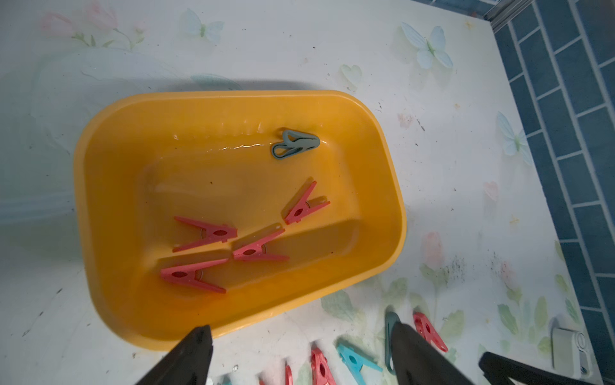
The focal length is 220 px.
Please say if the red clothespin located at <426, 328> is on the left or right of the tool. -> Right!
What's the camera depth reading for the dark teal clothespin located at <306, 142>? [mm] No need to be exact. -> I'd say 238 mm.
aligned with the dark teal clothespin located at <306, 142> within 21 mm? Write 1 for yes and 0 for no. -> 0
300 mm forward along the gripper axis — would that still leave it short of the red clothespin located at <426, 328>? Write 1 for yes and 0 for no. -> 0
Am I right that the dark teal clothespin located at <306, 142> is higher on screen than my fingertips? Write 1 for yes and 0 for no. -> 1.
